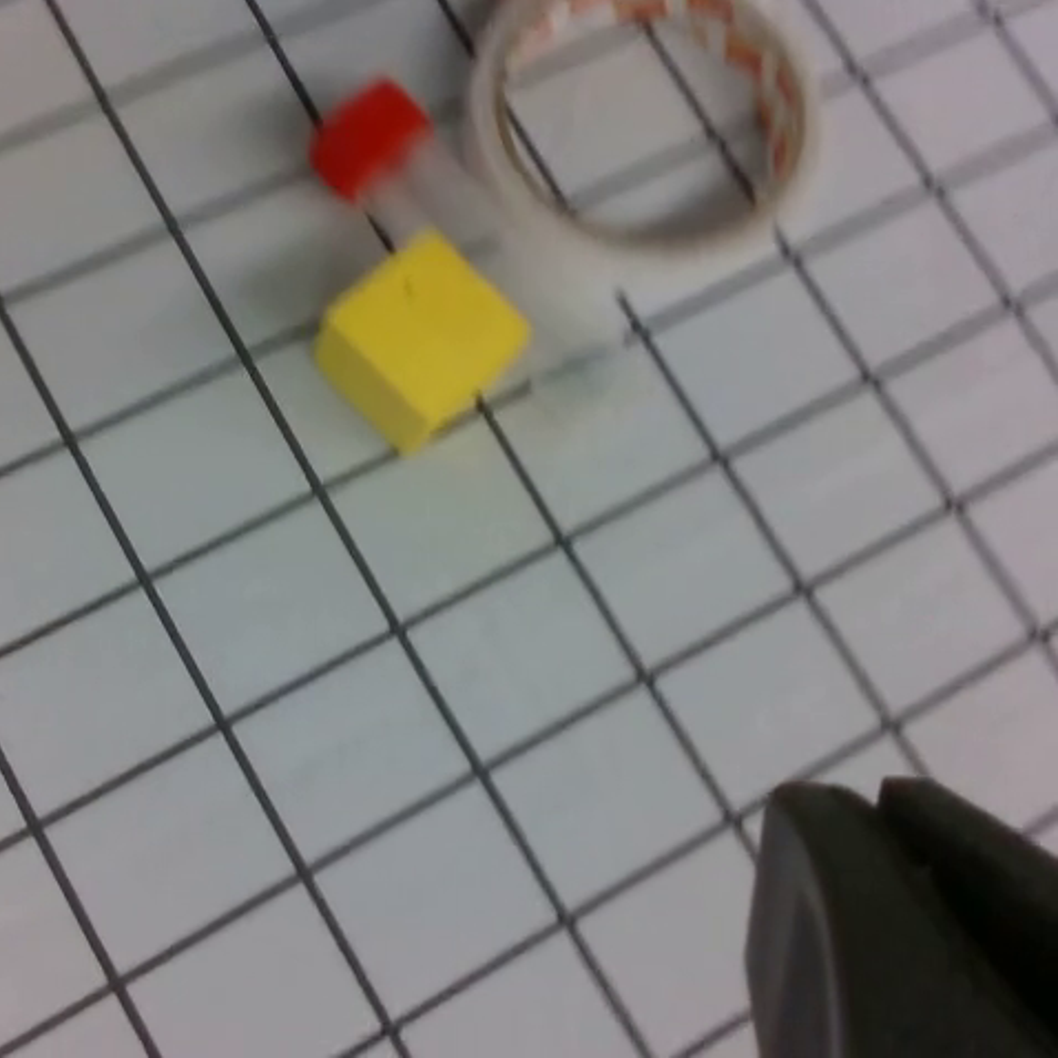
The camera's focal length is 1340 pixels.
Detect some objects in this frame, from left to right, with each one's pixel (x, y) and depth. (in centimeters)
- clear bottle with red cap: [379, 151], 35.4 cm
- yellow cube: [410, 344], 31.7 cm

